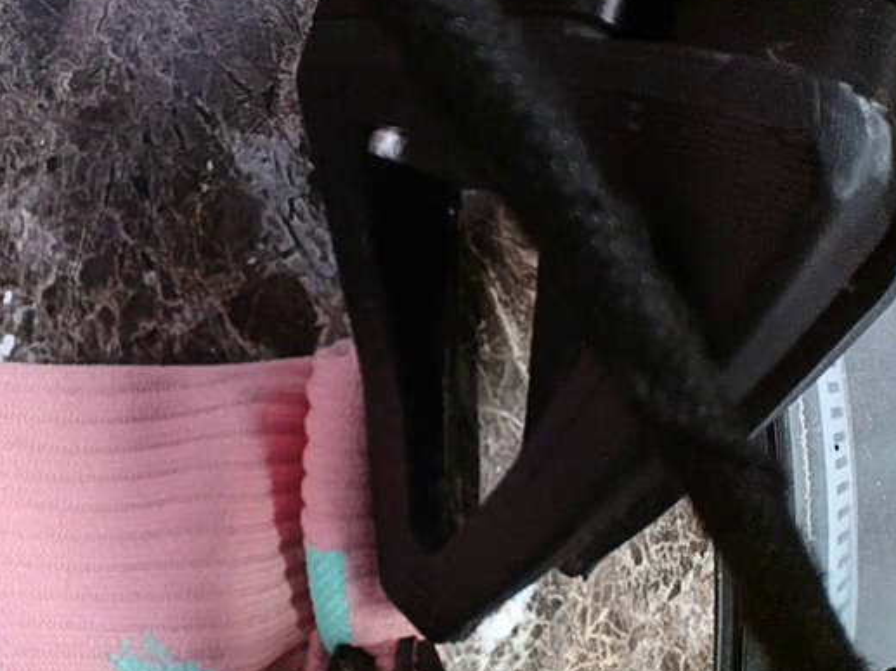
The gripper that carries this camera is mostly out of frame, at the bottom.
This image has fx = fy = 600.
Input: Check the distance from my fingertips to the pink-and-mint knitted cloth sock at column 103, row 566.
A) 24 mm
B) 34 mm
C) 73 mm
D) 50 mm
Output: D
